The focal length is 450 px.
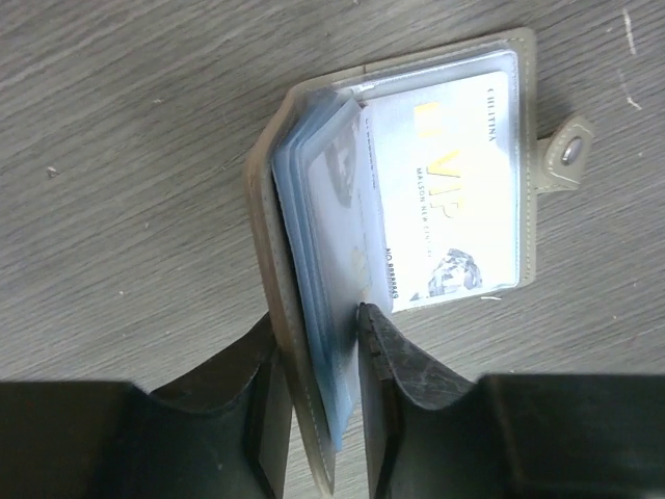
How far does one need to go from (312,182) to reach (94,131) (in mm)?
89

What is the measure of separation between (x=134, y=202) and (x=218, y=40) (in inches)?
2.54

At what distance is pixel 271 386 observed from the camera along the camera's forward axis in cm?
9.1

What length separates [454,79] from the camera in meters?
0.151

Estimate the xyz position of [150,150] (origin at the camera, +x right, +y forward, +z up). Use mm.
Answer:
(-63, 155, 34)

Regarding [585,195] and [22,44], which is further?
[585,195]

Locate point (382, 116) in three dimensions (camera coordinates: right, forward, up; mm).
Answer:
(17, 151, 45)

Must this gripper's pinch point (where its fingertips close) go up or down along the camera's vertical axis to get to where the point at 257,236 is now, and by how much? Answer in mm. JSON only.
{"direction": "up", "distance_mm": 22}

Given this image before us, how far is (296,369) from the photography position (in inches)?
4.22

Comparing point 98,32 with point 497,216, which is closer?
point 98,32

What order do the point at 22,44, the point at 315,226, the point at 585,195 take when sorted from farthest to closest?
the point at 585,195
the point at 22,44
the point at 315,226

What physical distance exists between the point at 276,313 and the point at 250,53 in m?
0.089

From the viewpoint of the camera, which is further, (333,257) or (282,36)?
(282,36)

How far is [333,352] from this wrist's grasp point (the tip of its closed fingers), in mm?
29

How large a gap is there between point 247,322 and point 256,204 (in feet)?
0.355

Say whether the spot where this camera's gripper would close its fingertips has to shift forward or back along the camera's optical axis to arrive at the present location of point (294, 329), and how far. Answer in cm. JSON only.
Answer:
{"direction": "back", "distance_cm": 4.3}

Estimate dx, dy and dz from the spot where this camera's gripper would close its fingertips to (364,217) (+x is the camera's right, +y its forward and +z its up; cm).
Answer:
(1.3, 0.2, 2.9)

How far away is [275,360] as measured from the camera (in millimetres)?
98

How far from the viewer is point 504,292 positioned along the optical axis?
20.5 cm

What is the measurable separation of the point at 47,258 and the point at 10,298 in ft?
0.083

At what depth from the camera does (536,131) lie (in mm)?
167

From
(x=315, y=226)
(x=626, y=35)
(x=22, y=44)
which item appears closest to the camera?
(x=315, y=226)

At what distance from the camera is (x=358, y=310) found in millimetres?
133

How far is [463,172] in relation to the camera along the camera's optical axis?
162 millimetres

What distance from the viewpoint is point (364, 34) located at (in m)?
0.146

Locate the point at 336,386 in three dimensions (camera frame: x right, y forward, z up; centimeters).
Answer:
(0.1, 12.4, -3.8)
